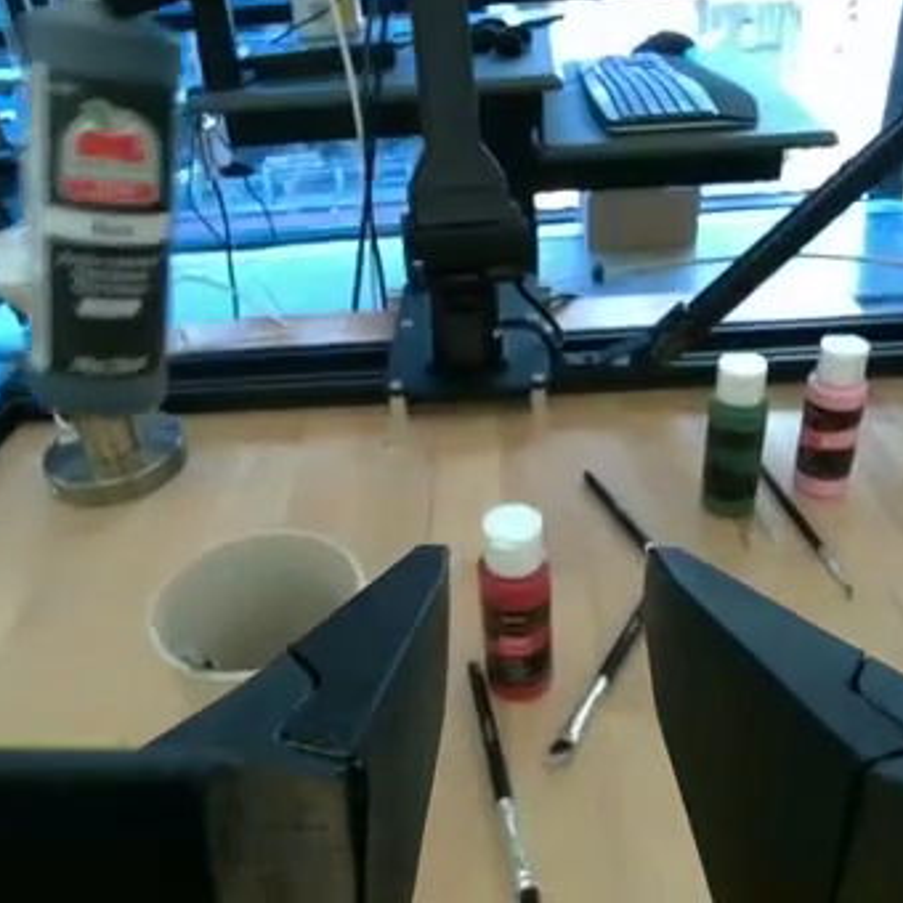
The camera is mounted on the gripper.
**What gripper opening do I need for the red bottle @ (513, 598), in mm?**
31 millimeters

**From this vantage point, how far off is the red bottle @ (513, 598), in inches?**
15.1 inches

